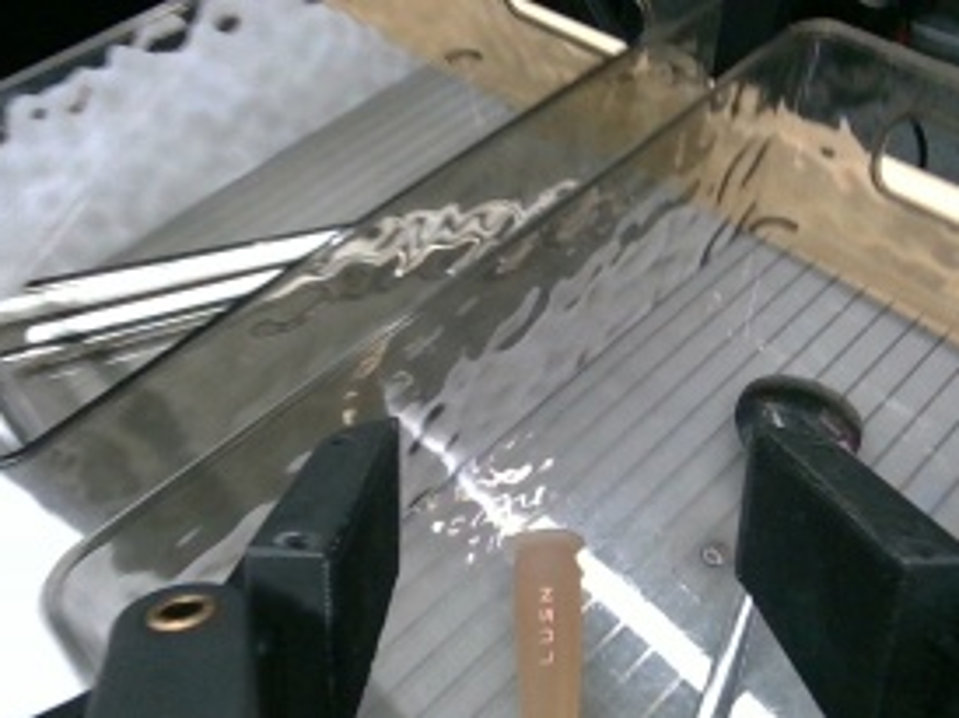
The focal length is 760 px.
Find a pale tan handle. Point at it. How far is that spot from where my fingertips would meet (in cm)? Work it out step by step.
Where the fingertips would meet: at (556, 465), depth ≈ 11.2 cm
Pale tan handle: at (544, 569), depth ≈ 20.1 cm
Ahead = object depth - fingertip depth = 20.1 - 11.2 = 8.9 cm
Right of the fingertips ≈ 0.4 cm
Down from the fingertips ≈ 3.3 cm
Straight-line distance = √(ahead² + right² + down²) = √(8.9² + 0.4² + 3.3²) = 9.5 cm
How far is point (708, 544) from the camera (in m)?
0.219
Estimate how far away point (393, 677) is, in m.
0.207
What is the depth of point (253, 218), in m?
0.320
